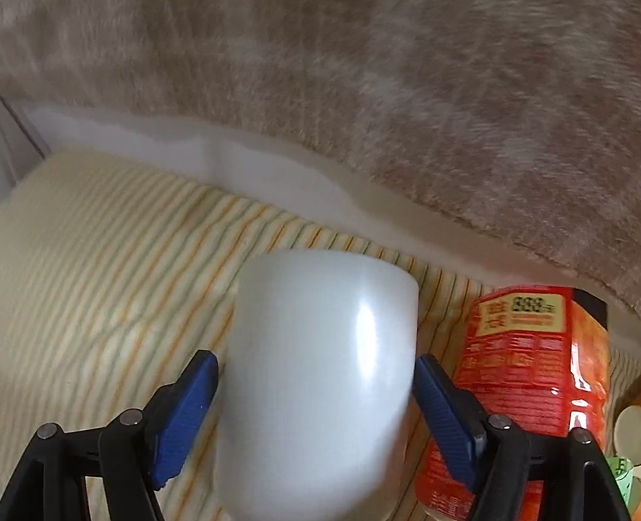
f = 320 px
In this image, the white cup near column 317, row 391 is behind the spot at column 501, row 446 by roughly three centimetres.
In this image, the spot at column 366, row 445 is behind the spot at column 105, row 436 by roughly three centimetres.
In this image, the spot at column 350, row 391 is behind the spot at column 150, row 451 by roughly three centimetres.
The picture puts the spot at column 310, row 392 at a depth of nine centimetres.
